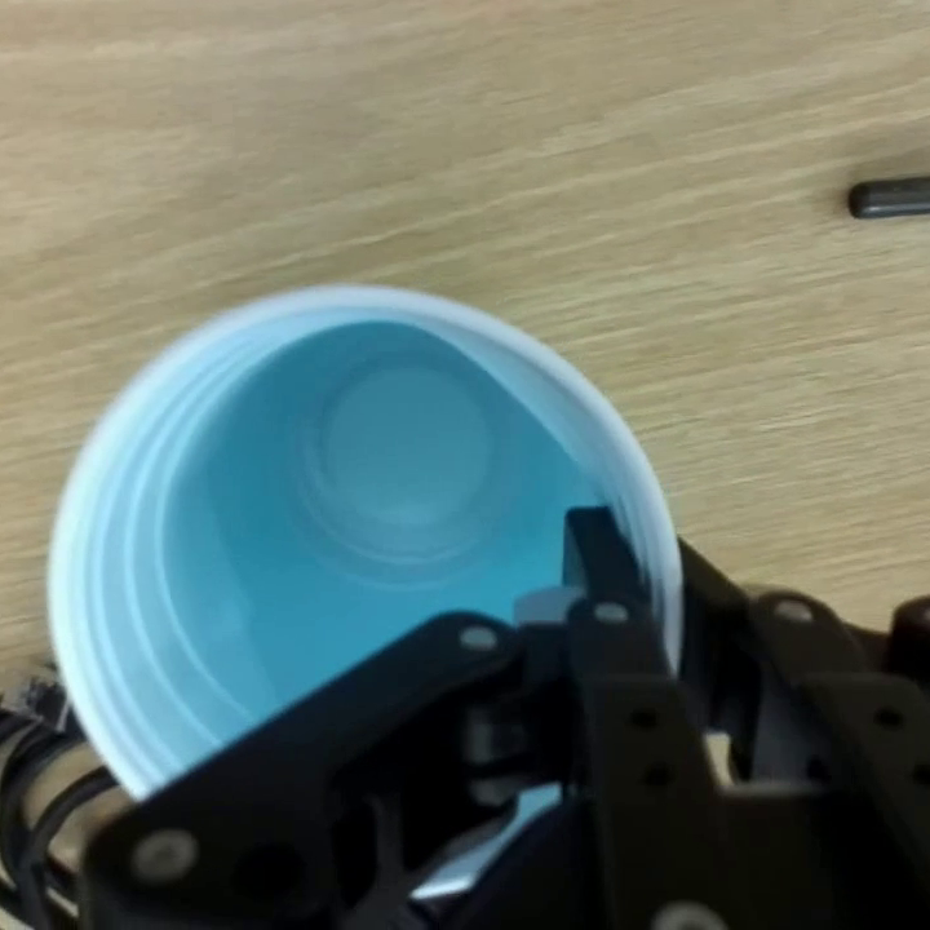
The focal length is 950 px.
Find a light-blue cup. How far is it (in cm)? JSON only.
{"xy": [339, 466], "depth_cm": 23.8}
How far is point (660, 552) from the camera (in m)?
0.14
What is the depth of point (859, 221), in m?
0.25
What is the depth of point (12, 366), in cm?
24.7
